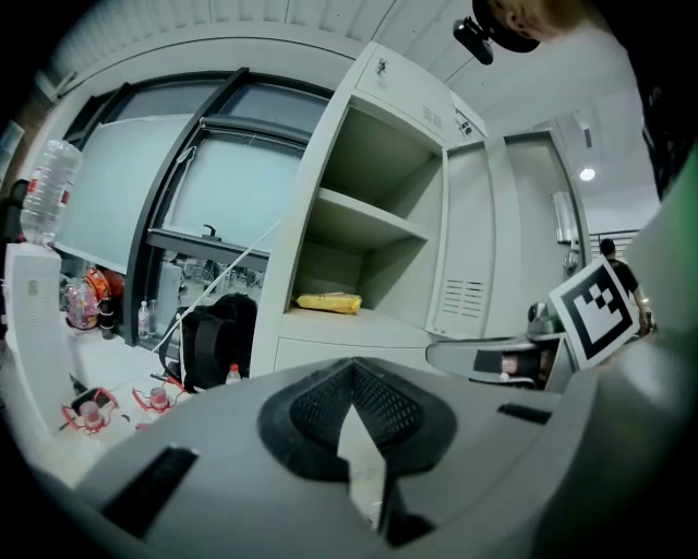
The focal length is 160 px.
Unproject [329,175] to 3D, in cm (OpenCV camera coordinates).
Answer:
(-7.7, -38.6, 55.2)

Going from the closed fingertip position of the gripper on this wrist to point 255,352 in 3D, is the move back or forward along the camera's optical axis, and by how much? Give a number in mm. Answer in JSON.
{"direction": "forward", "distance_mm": 67}

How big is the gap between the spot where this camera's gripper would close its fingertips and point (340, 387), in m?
0.028

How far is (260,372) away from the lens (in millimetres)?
177

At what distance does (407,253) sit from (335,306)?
24.1 cm

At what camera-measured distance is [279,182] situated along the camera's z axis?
2.848ft

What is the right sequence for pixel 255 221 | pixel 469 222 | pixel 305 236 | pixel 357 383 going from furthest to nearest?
pixel 255 221 > pixel 305 236 > pixel 469 222 > pixel 357 383

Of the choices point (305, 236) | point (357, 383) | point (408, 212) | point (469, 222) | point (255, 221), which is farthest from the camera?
point (255, 221)

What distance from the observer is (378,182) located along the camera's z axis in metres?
0.542

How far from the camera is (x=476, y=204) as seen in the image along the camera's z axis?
9.88 inches

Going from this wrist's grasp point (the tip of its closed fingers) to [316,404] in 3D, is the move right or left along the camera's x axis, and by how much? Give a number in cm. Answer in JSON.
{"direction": "left", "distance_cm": 2.5}

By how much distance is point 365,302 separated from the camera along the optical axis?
567mm

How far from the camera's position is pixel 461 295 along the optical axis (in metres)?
0.252

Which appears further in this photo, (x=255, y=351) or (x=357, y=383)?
(x=255, y=351)

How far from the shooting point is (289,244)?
193 millimetres

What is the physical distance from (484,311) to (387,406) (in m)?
0.241

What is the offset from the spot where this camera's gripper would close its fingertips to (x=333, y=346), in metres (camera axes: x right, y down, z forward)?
(-0.031, 0.039, 0.102)

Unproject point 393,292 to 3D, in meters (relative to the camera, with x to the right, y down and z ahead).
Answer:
(0.115, 0.037, 0.434)

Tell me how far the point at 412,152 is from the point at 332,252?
1.412 ft

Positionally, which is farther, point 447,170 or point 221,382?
point 221,382

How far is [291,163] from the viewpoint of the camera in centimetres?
88.5

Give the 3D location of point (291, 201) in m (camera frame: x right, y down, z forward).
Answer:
(-0.075, -0.099, 0.192)

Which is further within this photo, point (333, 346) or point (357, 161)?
point (357, 161)

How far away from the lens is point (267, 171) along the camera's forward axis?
842 mm

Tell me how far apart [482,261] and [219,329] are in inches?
31.11

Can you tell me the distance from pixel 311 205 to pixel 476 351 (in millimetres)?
255

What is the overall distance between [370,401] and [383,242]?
43.5 cm
